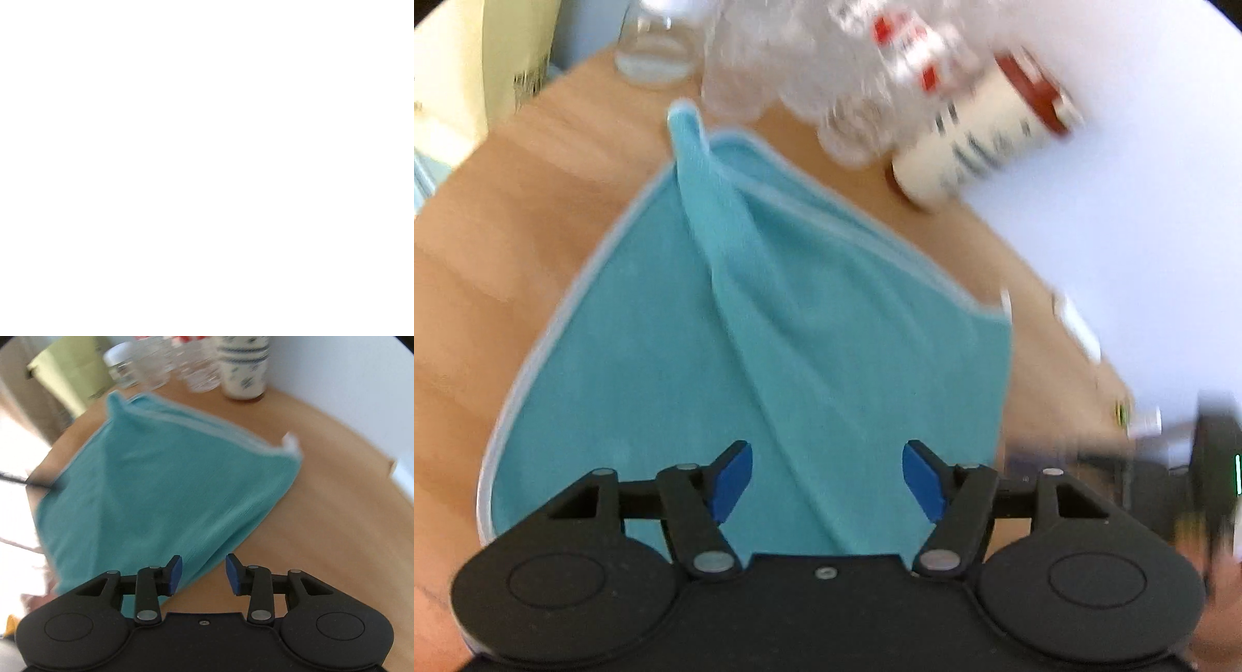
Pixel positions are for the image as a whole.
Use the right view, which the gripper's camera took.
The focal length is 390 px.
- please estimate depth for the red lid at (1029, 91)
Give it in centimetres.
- 21.3 cm
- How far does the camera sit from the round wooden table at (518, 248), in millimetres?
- 163 mm
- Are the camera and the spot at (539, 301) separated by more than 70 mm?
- yep
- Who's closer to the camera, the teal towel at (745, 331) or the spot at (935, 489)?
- the spot at (935, 489)
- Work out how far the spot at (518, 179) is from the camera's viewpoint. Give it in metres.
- 0.168 m
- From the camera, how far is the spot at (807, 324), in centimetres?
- 24.6 cm
